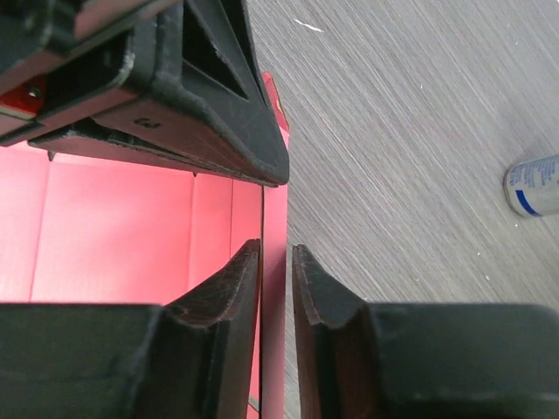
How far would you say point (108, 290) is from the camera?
184mm

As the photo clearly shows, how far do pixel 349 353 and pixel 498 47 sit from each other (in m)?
0.413

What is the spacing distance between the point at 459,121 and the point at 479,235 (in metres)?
0.103

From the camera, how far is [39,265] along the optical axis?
0.174 m

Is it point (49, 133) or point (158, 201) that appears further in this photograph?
point (158, 201)

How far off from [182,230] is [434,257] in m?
0.195

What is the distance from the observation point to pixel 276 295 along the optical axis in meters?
0.126

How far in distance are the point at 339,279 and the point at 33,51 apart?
219mm

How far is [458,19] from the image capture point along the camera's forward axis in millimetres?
330

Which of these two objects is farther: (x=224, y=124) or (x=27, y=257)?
(x=27, y=257)

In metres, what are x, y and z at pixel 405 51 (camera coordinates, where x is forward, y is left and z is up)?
(0.299, -0.110, 0.139)

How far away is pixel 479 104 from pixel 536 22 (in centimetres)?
15.1

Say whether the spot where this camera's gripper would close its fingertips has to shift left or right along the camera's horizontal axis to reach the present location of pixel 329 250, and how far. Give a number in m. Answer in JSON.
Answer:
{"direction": "right", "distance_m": 0.037}

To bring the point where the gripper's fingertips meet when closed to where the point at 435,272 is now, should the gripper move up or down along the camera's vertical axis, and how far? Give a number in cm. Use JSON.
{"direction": "down", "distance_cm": 3.2}

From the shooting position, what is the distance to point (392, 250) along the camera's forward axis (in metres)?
0.259

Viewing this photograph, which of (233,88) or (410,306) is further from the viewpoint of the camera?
(233,88)

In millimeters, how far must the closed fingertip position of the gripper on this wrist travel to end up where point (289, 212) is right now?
88

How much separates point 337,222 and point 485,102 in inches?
8.04

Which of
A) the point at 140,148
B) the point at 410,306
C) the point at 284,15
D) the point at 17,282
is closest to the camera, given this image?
the point at 410,306

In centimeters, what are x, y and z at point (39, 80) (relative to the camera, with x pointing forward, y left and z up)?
(6.4, 4.5, 2.4)

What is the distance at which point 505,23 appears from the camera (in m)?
0.354

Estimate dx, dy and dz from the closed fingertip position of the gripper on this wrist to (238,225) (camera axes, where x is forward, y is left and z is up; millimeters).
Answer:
(55, 22, 8)

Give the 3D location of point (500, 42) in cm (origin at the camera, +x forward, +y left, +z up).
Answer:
(34.6, -22.5, 17.1)

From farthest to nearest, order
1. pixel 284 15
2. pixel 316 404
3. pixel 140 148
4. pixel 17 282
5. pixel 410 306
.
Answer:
1. pixel 284 15
2. pixel 17 282
3. pixel 140 148
4. pixel 316 404
5. pixel 410 306

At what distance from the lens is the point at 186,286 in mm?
199

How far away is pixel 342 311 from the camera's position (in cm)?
7.6

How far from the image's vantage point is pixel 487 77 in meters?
0.330
